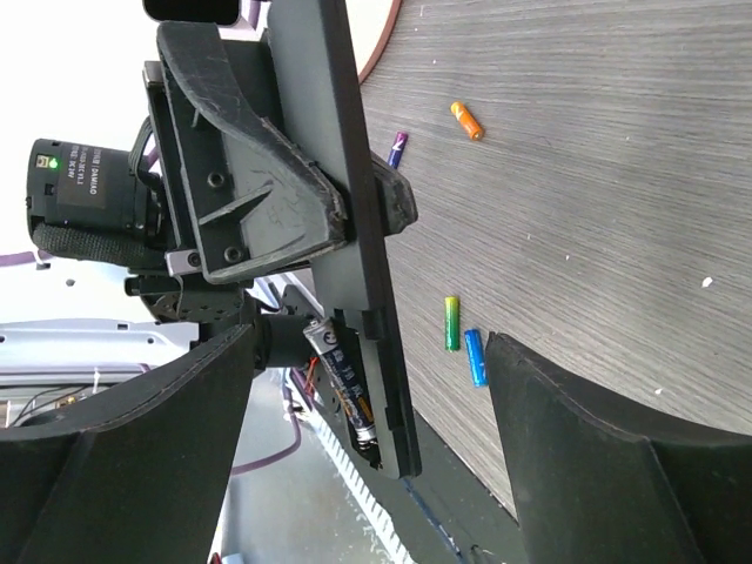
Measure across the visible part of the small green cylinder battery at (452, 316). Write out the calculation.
Physical size ~ 4.2 cm
Edge pixels: (452, 296), (452, 350)
Size in the image = 350 - 296 = 54 px
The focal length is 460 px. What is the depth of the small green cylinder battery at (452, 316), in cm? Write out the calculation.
Depth = focal length * physical size / size in the image = 460 * 4.2 / 54 = 35.8 cm
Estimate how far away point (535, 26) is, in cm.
33.2
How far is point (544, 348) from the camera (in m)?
0.30
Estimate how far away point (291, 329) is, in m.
0.51
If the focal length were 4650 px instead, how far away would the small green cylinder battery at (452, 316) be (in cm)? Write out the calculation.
Depth = focal length * physical size / size in the image = 4650 * 4.2 / 54 = 361.7 cm
